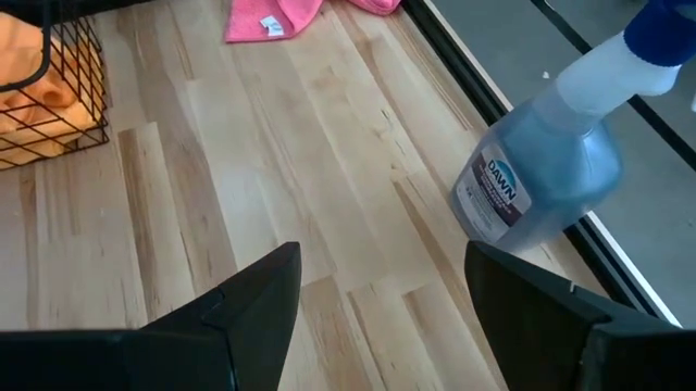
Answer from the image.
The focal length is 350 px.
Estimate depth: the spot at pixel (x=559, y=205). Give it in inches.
approx. 9.9in
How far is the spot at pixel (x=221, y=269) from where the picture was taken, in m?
approx. 0.339m
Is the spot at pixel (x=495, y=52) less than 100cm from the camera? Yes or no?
no
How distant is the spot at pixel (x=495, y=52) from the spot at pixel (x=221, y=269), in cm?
approx. 183.2cm
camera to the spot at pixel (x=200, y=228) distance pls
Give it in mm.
approx. 357mm
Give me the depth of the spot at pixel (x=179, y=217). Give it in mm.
approx. 362mm
